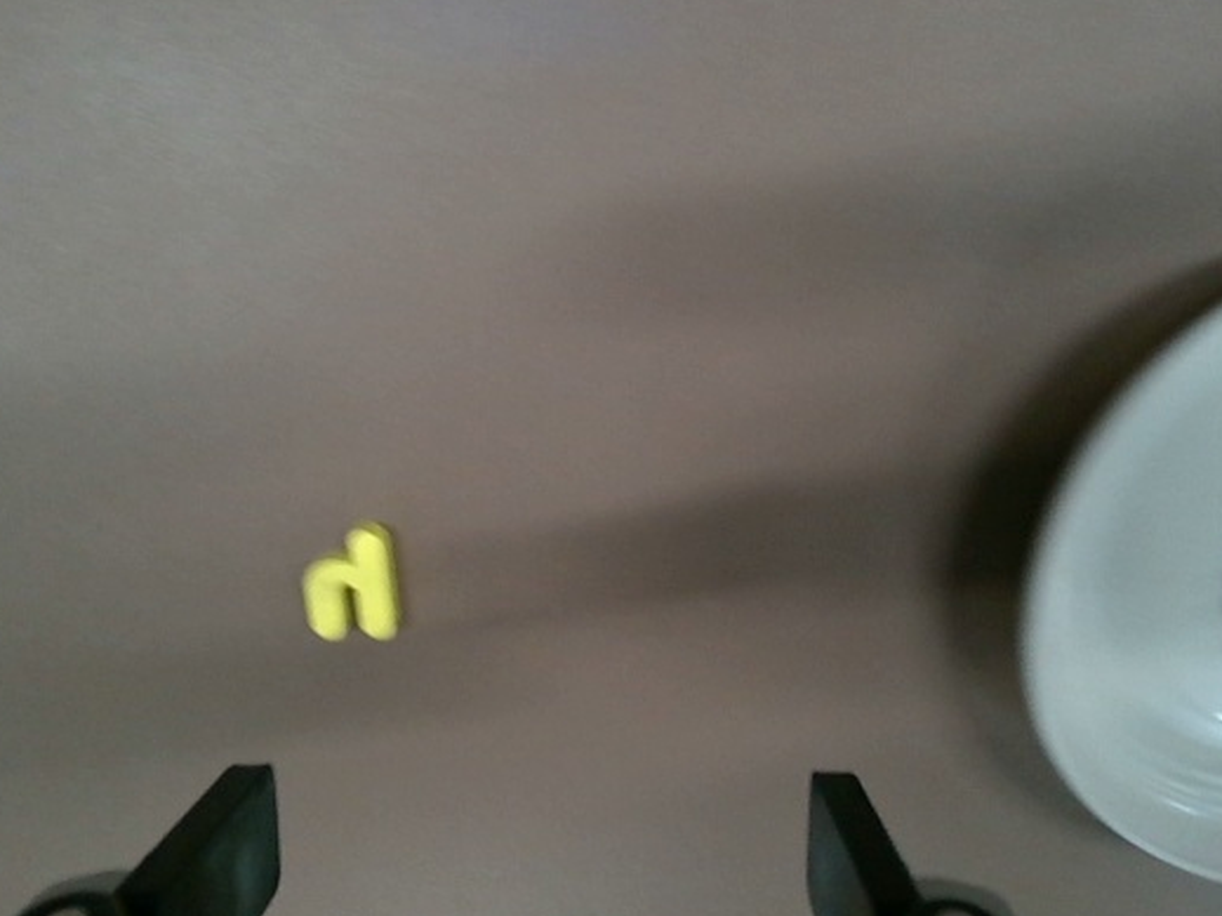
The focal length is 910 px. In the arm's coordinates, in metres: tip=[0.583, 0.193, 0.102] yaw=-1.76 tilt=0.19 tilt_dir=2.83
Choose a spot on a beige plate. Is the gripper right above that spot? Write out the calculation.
Beige plate: pixel (1218, 601)
Going straight down, the gripper lands at: (577, 556)
Offset right in the picture ≈ 0.186 m
Offset up in the picture ≈ -0.014 m
Picture right, in the arm's axes = (cos(yaw), sin(yaw)) = (cos(-1.76), sin(-1.76)) = (-0.188, -0.982)
Picture up, in the arm's axes = (-sin(yaw), cos(yaw)) = (0.982, -0.188)
Move = offset right × picture right + offset up × picture up = 0.186 × (-0.188, -0.982) + (-0.014) × (0.982, -0.188) = (-0.049, -0.180) m
Goal = tip + move = (0.583, 0.193) + (-0.049, -0.180) = (0.534, 0.013) m
Length of the move = √((-0.049)² + (-0.180)²) = 0.187 m
Lined up (within 0.02 m)? 0.187 ≥ 0.02, so no
